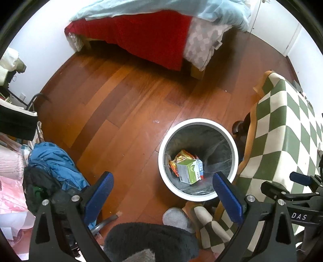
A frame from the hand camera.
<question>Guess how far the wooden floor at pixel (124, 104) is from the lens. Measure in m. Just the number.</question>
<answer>0.729</answer>
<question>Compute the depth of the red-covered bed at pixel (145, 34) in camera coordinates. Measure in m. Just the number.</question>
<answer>0.549</answer>
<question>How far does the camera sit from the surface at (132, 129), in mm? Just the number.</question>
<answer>676</answer>
